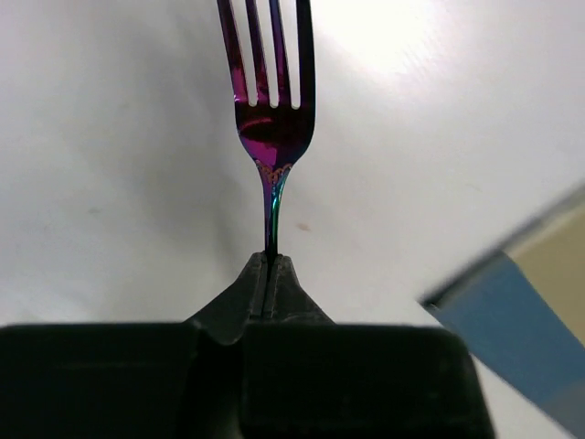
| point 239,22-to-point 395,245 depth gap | 0.069 meters |
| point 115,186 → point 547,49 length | 0.229 meters |
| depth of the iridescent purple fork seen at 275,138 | 0.127 meters |
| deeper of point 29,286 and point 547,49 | point 29,286 |
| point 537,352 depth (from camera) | 0.283 meters |
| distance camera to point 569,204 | 0.213 meters |
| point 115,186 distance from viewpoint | 0.197 meters |
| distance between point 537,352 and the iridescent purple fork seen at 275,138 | 0.290 meters |
